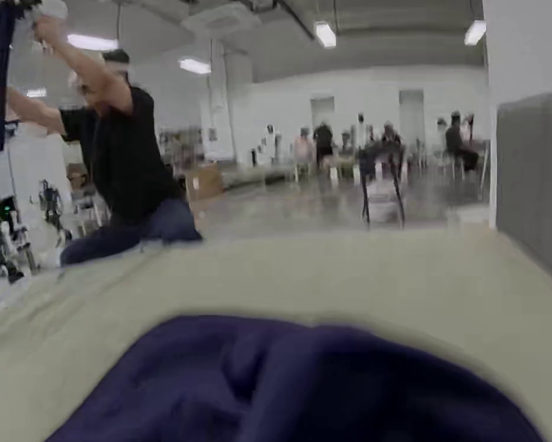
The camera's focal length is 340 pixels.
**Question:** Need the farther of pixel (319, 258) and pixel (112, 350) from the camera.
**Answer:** pixel (319, 258)

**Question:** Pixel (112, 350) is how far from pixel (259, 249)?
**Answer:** 419mm

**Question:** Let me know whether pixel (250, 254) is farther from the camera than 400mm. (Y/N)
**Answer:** Y

